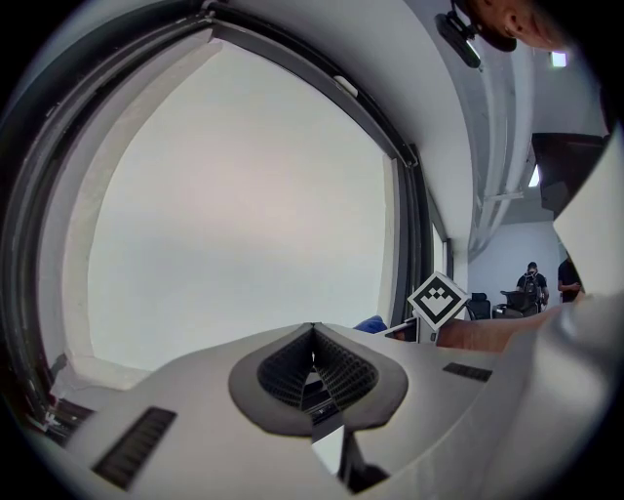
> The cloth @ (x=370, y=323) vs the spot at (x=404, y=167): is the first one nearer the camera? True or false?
true
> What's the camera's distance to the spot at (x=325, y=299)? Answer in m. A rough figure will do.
approximately 0.30 m
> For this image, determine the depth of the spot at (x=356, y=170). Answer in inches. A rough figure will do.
approximately 15 in
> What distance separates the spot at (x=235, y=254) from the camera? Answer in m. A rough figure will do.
approximately 0.20 m
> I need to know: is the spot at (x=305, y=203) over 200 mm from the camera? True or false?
true
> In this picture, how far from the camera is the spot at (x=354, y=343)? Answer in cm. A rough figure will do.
approximately 7 cm
